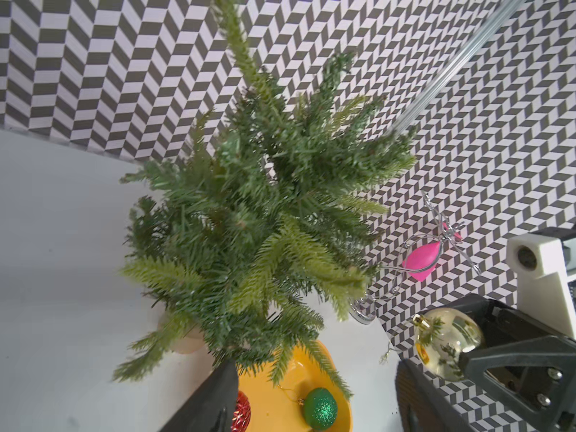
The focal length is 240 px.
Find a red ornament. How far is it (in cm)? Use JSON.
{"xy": [243, 410], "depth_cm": 32.4}
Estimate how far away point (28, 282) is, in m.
0.291
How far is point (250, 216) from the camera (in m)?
0.158
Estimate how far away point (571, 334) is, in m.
0.196
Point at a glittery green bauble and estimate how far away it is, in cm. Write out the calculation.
Position in the image: (319, 408)
Endpoints: (303, 409), (337, 409)
Size in pixels = 337 - 303 = 34 px
True size ~ 5.7 cm
Distance from the camera = focal length * true size / size in pixels = 240 * 5.7 / 34 = 40.2 cm
